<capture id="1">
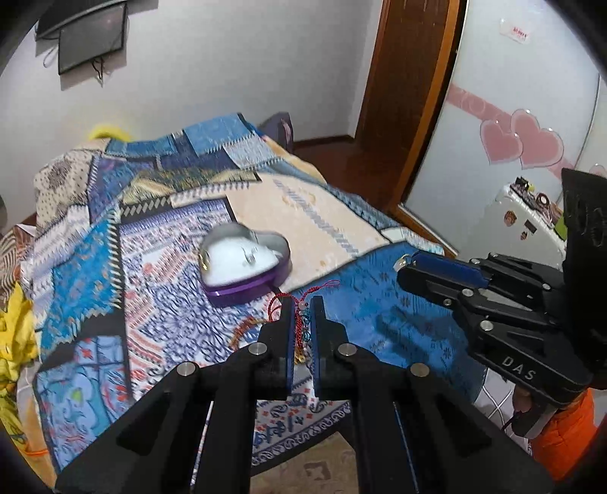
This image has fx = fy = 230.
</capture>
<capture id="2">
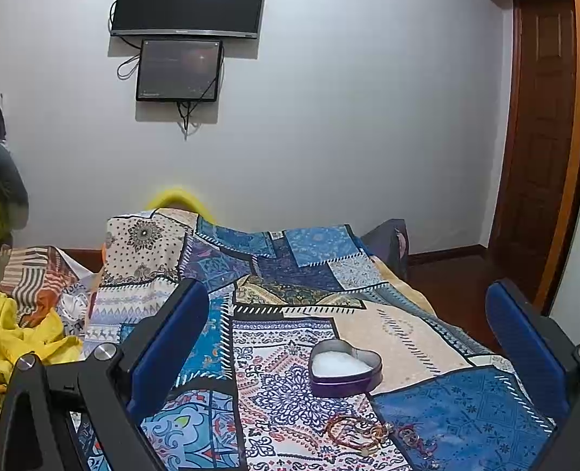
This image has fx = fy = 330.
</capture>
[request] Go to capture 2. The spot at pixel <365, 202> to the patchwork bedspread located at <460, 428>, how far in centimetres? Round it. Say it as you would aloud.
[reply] One hundred sixty-one centimetres
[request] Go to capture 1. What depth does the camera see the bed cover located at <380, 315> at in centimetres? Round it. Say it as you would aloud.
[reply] Twenty-one centimetres
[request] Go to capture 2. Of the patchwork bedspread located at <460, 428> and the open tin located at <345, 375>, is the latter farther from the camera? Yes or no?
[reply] Yes
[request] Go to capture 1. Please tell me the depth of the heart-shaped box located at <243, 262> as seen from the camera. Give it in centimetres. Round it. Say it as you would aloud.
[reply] Twenty-four centimetres
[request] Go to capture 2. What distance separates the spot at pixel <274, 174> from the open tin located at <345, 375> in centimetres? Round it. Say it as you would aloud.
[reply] One hundred thirty-seven centimetres
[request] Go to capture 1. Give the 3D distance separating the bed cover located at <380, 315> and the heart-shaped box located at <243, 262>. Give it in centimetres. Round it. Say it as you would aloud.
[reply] Fifteen centimetres
